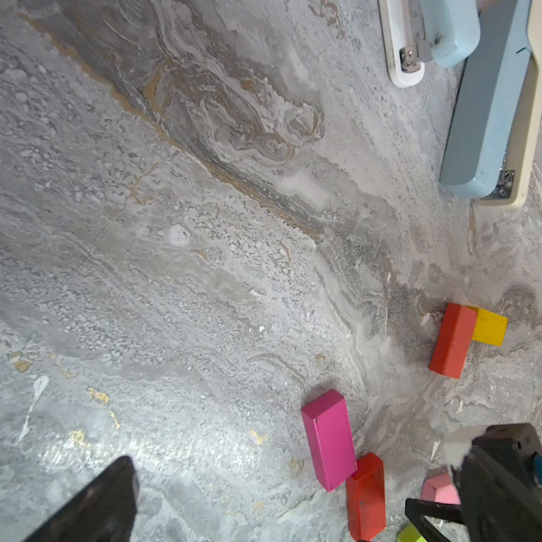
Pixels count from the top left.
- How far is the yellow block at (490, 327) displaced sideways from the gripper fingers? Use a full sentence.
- The left/right displacement of the yellow block at (490, 327) relative to the tool tip is 0.180 meters to the right.
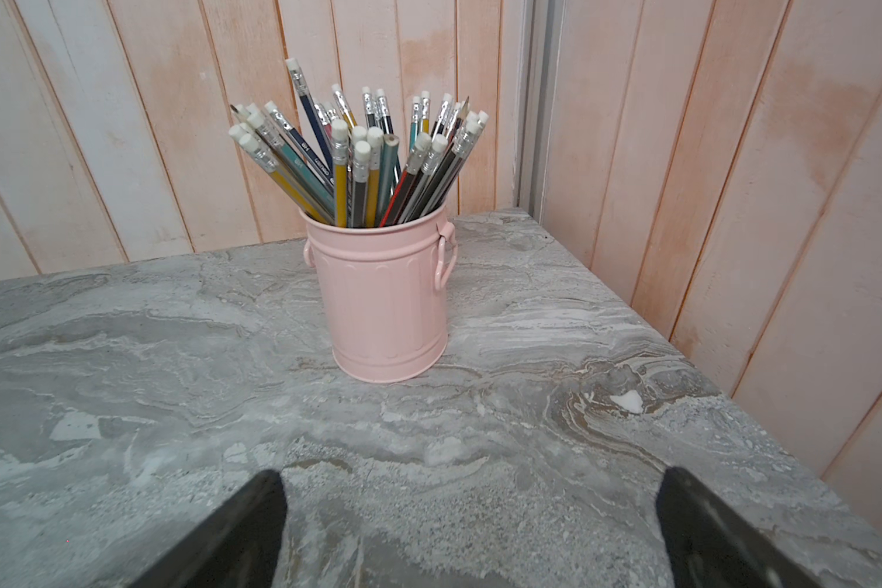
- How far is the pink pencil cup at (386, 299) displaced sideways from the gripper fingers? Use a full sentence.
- The left/right displacement of the pink pencil cup at (386, 299) relative to the tool tip is 0.057 meters to the left.
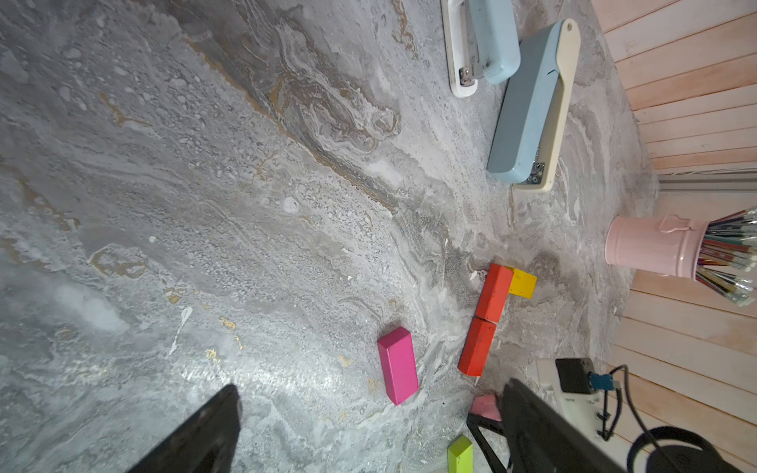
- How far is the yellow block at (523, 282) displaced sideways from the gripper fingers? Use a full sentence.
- The left/right displacement of the yellow block at (523, 282) relative to the tool tip is 0.185 meters to the right.
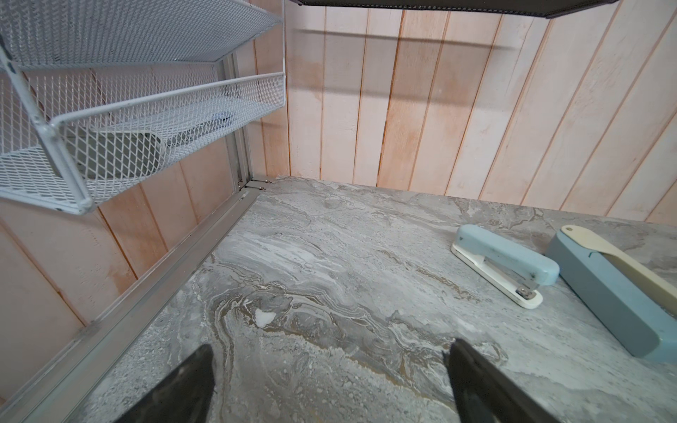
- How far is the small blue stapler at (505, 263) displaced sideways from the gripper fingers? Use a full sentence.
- The left/right displacement of the small blue stapler at (505, 263) relative to the tool tip is 0.189 meters to the right.
